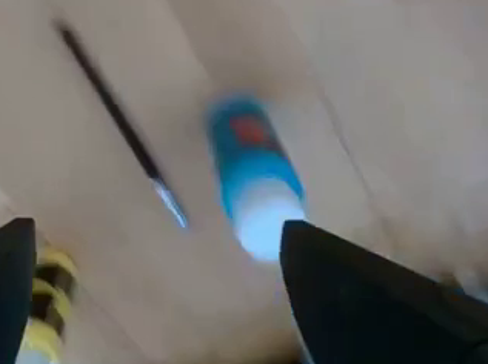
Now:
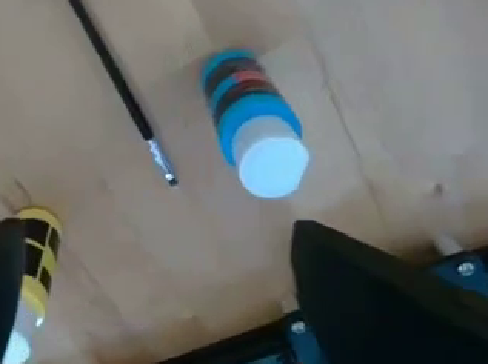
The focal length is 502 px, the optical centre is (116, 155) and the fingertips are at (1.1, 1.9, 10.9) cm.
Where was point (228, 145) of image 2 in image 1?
[228, 197]
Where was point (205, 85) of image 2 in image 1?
[209, 130]
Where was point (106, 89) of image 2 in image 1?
[112, 135]
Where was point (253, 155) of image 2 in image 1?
[250, 218]
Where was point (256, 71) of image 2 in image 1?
[257, 122]
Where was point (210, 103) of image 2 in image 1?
[213, 149]
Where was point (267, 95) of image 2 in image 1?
[265, 152]
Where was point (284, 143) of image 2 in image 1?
[280, 206]
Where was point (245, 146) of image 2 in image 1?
[242, 206]
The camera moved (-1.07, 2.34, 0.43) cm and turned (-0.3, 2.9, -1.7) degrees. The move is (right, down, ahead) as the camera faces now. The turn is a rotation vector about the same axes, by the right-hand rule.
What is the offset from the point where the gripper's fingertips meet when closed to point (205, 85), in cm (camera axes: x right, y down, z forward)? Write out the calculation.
Same point in image 1: (209, 130)
Lens distortion: small
Corrected for the turn = (209, 130) rotated by (0.3, -2.9, 1.7) degrees = (184, 130)
Disparity in y = 130 − 85 = 45 px
Pixels from centre = 130 − 155 = -25 px
Depth = (focal length × move down − pixels from centre × move ahead) / disparity = (502 × 2.34 − (-25) × 0.43) / 45 = (1174.68 − (-10.75)) / 45 = 1185.43 / 45 = 26.3 cm
Right of the camera = (x − centre x) × depth / focal length = (205 − 116) × 26.3 / 502 = 4.7 cm
Down from the camera = (y − centre y) × depth / focal length = (85 − 155) × 26.3 / 502 = -3.7 cm
From the fingertips = (right, down, depth) − fingertips = (4.7, -3.7, 26.3) − (1.1, 1.9, 10.9) = (3.6, -5.6, 15.4) cm
Between the fingers? no
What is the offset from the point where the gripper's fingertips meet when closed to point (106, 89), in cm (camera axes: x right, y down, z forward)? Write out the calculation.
Same point in image 1: (112, 135)
Lens distortion: small
Corrected for the turn = (112, 135) rotated by (0.3, -2.9, 1.7) degrees = (87, 132)
Disparity in y = 132 − 89 = 43 px
Pixels from centre = 132 − 155 = -23 px
Depth = (focal length × move down − pixels from centre × move ahead) / disparity = (502 × 2.34 − (-23) × 0.43) / 43 = (1174.68 − (-9.89)) / 43 = 1184.57 / 43 = 27.5 cm
Right of the camera = (x − centre x) × depth / focal length = (106 − 116) × 27.5 / 502 = -0.5 cm
Down from the camera = (y − centre y) × depth / focal length = (89 − 155) × 27.5 / 502 = -3.6 cm
From the fingertips = (right, down, depth) − fingertips = (-0.5, -3.6, 27.5) − (1.1, 1.9, 10.9) = (-1.6, -5.5, 16.6) cm
Between the fingers? no
